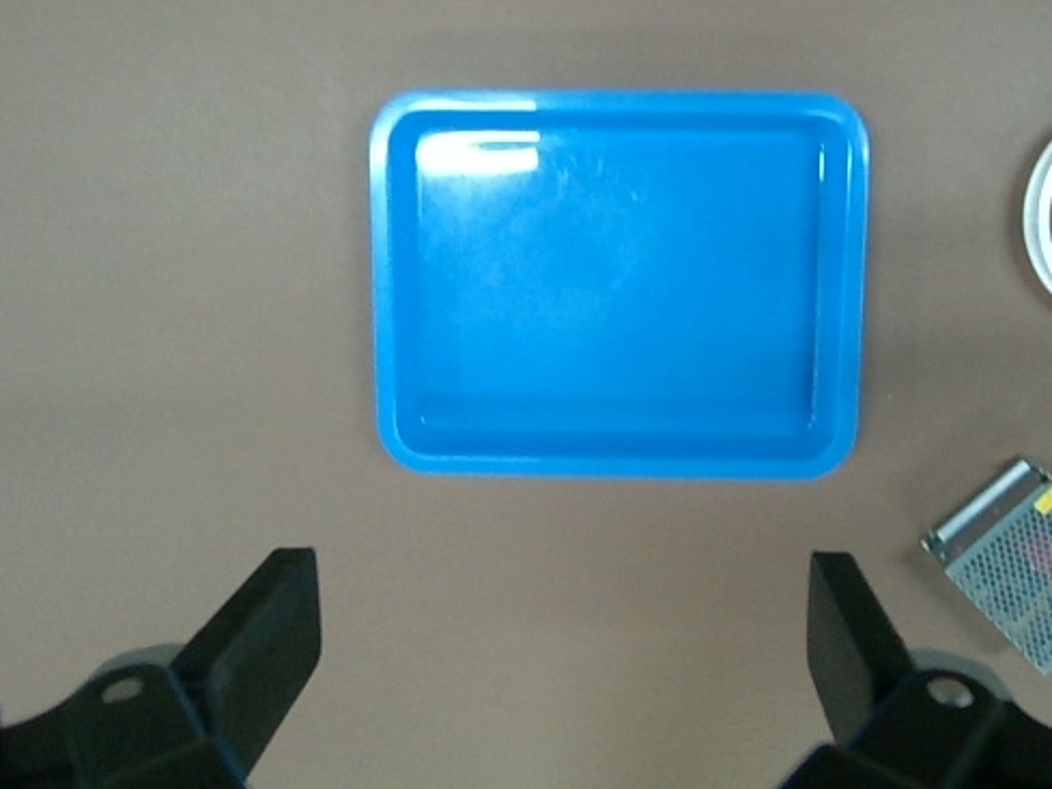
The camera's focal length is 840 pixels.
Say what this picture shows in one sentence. An empty blue tray lies on a plain brownish-grey surface, with two black gripper fingers at the bottom and parts of two other objects at the right edge.
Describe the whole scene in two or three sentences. The camera looks down on a plain brownish-grey surface with a shiny, rounded rectangular blue tray near the middle. At the right edge, part of a white curved object and a metal box with a perforated cover are cut off by the frame. Two black gripper fingers reach in from the bottom corners.
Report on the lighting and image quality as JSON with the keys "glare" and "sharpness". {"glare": "bright reflection on the upper left of the tray", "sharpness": "slightly soft and grainy"}
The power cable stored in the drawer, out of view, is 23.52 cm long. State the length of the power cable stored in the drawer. 23.52 cm
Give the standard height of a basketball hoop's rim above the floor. 10 feet (about 3.05 m)
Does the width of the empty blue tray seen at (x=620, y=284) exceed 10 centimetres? Yep.
